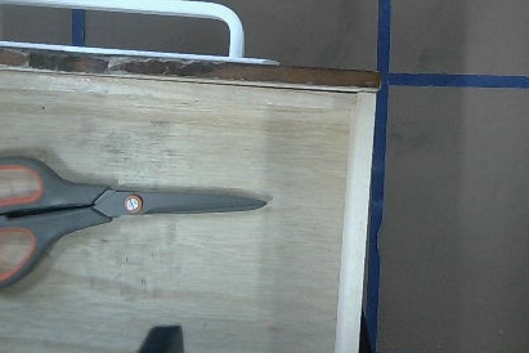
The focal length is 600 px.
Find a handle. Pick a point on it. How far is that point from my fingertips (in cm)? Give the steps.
Where the fingertips would meet: pixel (361, 336), depth ≈ 16.0 cm
Handle: pixel (14, 183), depth ≈ 36.3 cm
Forward = object depth − fingertip depth = 36.3 − 16.0 = 20.3 cm
Right of the fingertips ≈ -19.8 cm
Down from the fingertips ≈ -1.7 cm
Total distance = √(forward² + right² + down²) = √(20.3² + (-19.8)² + (-1.7)²) = 28.4 cm
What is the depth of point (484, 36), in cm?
47.9
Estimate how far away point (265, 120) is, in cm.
37.2
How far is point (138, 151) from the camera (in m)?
0.37
